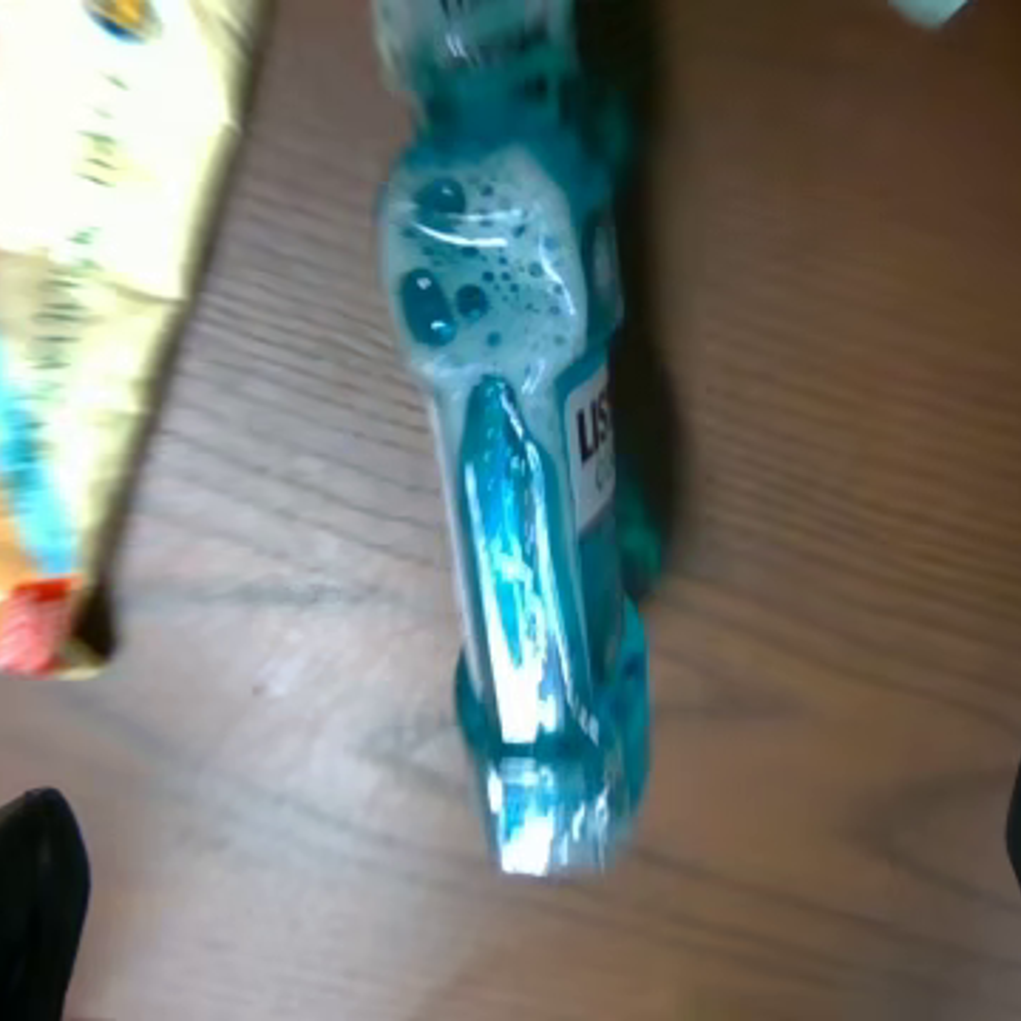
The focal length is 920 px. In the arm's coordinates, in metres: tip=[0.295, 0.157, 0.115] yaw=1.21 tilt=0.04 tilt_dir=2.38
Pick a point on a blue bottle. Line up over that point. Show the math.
Blue bottle: pixel (520, 537)
Where the gripper would land: (511, 564)
Error right in the image ≈ 0.001 m
Error up in the image ≈ 0.005 m
Image right, in the arm's axes = (cos(yaw), sin(yaw)) = (cos(1.21), sin(1.21)) = (0.353, 0.936)
Image up, in the arm's axes = (-sin(yaw), cos(yaw)) = (-0.936, 0.353)
Move = error right × image right + error up × image up = 0.001 × (0.353, 0.936) + 0.005 × (-0.936, 0.353) = (-0.004, 0.003) m
New position = tip + move = (0.295, 0.157) + (-0.004, 0.003) = (0.291, 0.160) m
Distance to move = √((-0.004)² + 0.003²) = 0.005 m
Already lined up (within 0.02 m)? 0.005 < 0.02, so yes
